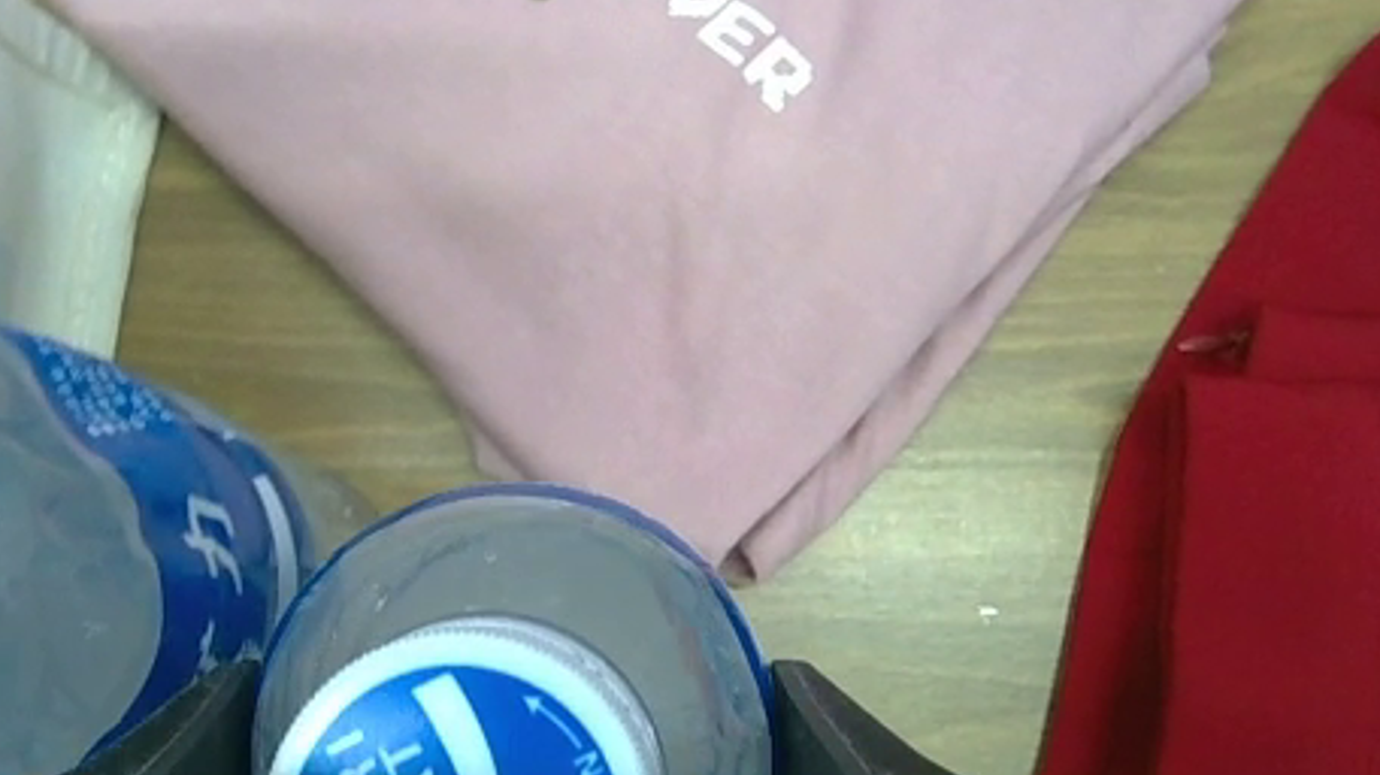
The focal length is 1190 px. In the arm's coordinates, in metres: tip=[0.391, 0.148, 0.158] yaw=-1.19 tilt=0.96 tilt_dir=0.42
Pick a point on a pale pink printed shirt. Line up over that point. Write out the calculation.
Pale pink printed shirt: pixel (706, 107)
Going straight down, the gripper lands at: (516, 693)
Gap right in the picture ≈ 0.034 m
Gap up in the picture ≈ 0.128 m
Picture right, in the arm's axes = (cos(yaw), sin(yaw)) = (cos(-1.19), sin(-1.19)) = (0.372, -0.928)
Picture up, in the arm's axes = (-sin(yaw), cos(yaw)) = (0.928, 0.372)
Move = gap right × picture right + gap up × picture up = 0.034 × (0.372, -0.928) + 0.128 × (0.928, 0.372) = (0.131, 0.016) m
Target = tip + move = (0.391, 0.148) + (0.131, 0.016) = (0.522, 0.164) m
Length of the move = √(0.131² + 0.016²) = 0.132 m
Lined up before moving (within 0.02 m)? 0.132 ≥ 0.02, so no
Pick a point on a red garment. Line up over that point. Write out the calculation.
Red garment: pixel (1348, 558)
Going straight down, the gripper lands at: (516, 693)
Gap right in the picture ≈ 0.171 m
Gap up in the picture ≈ 0.022 m
Picture right, in the arm's axes = (cos(yaw), sin(yaw)) = (cos(-1.19), sin(-1.19)) = (0.372, -0.928)
Picture up, in the arm's axes = (-sin(yaw), cos(yaw)) = (0.928, 0.372)
Move = gap right × picture right + gap up × picture up = 0.171 × (0.372, -0.928) + 0.022 × (0.928, 0.372) = (0.084, -0.151) m
Target = tip + move = (0.391, 0.148) + (0.084, -0.151) = (0.475, -0.003) m
Length of the move = √(0.084² + (-0.151)²) = 0.173 m
Lined up before moving (within 0.02 m)? 0.173 ≥ 0.02, so no
